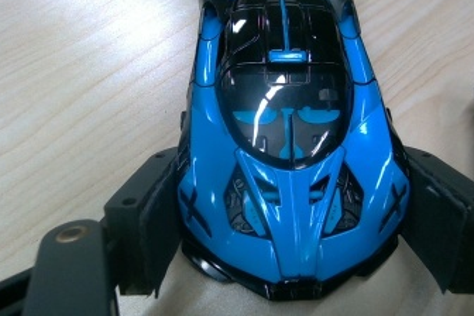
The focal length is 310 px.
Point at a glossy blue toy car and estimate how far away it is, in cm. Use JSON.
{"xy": [294, 172], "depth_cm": 7.8}
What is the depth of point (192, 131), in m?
0.082
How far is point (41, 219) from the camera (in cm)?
10.3
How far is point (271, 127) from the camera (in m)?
0.083
